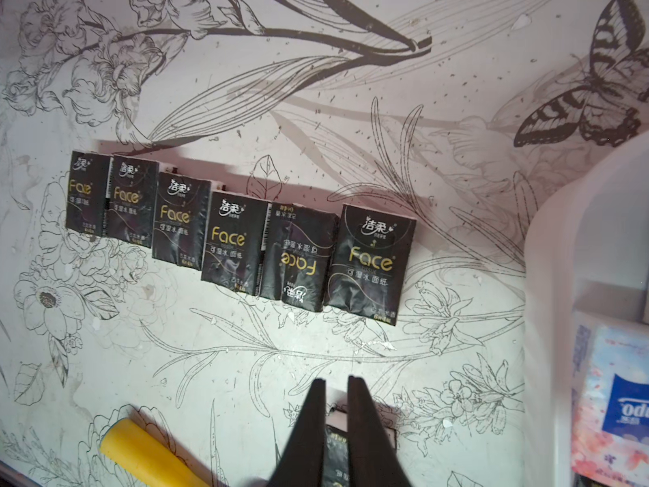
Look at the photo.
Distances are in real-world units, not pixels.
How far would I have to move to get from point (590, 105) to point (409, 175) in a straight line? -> Around 10.5 cm.
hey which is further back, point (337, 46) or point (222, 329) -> Point (222, 329).
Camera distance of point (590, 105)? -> Around 14.7 cm.
